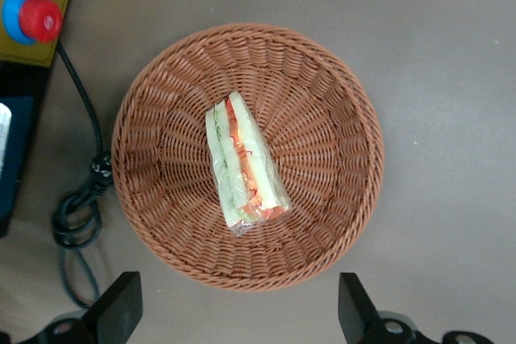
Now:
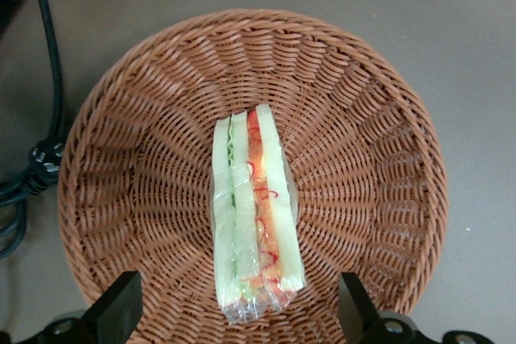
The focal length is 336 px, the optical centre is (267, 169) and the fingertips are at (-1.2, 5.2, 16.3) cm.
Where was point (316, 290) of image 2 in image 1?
[310, 214]
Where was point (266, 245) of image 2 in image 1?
[249, 185]
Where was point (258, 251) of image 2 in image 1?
[246, 190]
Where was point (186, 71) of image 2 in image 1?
[175, 83]
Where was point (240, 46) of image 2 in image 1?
[206, 55]
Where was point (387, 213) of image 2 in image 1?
[346, 146]
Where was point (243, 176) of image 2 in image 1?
[228, 146]
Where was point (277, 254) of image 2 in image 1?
[256, 189]
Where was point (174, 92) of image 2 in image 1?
[171, 99]
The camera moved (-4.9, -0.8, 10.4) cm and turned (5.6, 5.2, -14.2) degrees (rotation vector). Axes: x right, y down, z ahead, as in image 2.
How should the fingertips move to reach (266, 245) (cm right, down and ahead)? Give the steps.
Match in image 1: (249, 185)
Lens distortion: small
Corrected for the turn = (249, 185) rotated by (-5.6, -5.2, 14.2) degrees = (211, 209)
Shift in x = 211 − 266 = -55 px
Pixels from centre = 211 − 267 = -56 px
Depth = (focal length × move right − pixels from centre × move ahead) / shift = (336 × (-4.9) − (-56) × 10.4) / (-55) = (-1646.4 − (-582.4)) / (-55) = -1064 / (-55) = 19.3 cm
Right of the camera = (x − centre x) × depth / focal length = (266 − 267) × 19.3 / 336 = -0.1 cm
Down from the camera = (y − centre y) × depth / focal length = (245 − 169) × 19.3 / 336 = 4.4 cm
From the fingertips = (right, down, depth) − fingertips = (-0.1, 4.4, 19.3) − (-1.2, 5.2, 16.3) = (1.1, -0.8, 3.0) cm
Would the fingertips close on that exact spot? no
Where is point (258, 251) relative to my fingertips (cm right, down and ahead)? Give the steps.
Match in image 1: (246, 190)
Lens distortion: small
Corrected for the turn = (246, 190) rotated by (-5.6, -5.2, 14.2) degrees = (206, 214)
Shift in x = 206 − 258 = -52 px
Pixels from centre = 206 − 267 = -61 px
Depth = (focal length × move right − pixels from centre × move ahead) / shift = (336 × (-4.9) − (-61) × 10.4) / (-52) = (-1646.4 − (-634.4)) / (-52) = -1012 / (-52) = 19.5 cm
Right of the camera = (x − centre x) × depth / focal length = (258 − 267) × 19.5 / 336 = -0.5 cm
Down from the camera = (y − centre y) × depth / focal length = (251 − 169) × 19.5 / 336 = 4.8 cm
From the fingertips = (right, down, depth) − fingertips = (-0.5, 4.8, 19.5) − (-1.2, 5.2, 16.3) = (0.7, -0.4, 3.2) cm
Would the fingertips close on that exact spot? no
